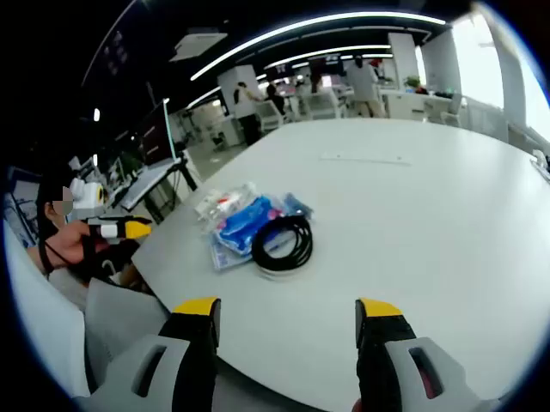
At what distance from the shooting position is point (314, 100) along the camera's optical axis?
2331mm

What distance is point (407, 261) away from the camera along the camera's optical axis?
0.227 meters

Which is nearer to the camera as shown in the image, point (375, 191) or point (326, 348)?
point (326, 348)

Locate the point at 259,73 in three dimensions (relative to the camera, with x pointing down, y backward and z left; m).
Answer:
(-4.259, -4.244, 0.746)

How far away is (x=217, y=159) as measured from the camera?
11.643 feet

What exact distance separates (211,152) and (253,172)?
420.9 cm

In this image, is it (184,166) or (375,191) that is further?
(184,166)

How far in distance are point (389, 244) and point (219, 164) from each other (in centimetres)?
340.8

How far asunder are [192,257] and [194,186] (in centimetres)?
51.0

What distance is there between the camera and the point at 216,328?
0.080 meters

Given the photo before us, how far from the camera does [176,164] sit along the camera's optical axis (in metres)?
0.546

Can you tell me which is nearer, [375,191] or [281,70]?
[375,191]

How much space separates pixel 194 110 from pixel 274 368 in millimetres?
5888

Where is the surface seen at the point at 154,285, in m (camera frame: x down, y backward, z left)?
(0.169, -0.325, 0.306)

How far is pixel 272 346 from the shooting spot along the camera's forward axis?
192mm

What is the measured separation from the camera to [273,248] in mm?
324

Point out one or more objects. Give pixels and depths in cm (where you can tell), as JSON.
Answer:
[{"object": "strip", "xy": [365, 157], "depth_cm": 50.4}, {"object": "blue packet", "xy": [241, 225], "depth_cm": 34.5}, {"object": "bottle", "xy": [226, 203], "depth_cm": 40.4}, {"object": "cable", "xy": [281, 241]}]

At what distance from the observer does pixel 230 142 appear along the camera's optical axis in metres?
3.901
